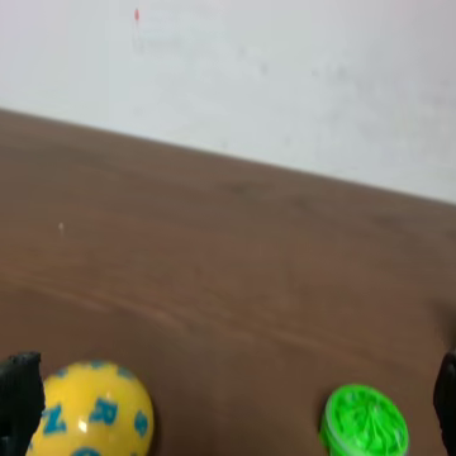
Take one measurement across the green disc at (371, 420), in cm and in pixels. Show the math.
True size ~ 5.0 cm
Edges: (323, 420), (403, 420)
Size in the image = 403 - 323 = 80 px
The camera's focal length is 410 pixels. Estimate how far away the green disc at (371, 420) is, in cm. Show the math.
Depth = focal length * true size / size in the image = 410 * 5.0 / 80 = 25.6 cm
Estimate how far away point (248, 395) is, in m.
0.28
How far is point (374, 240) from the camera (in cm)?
49.0
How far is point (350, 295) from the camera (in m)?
0.40
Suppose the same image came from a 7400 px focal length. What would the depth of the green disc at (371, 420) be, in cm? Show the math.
Depth = focal length * true size / size in the image = 7400 * 5.0 / 80 = 462.5 cm
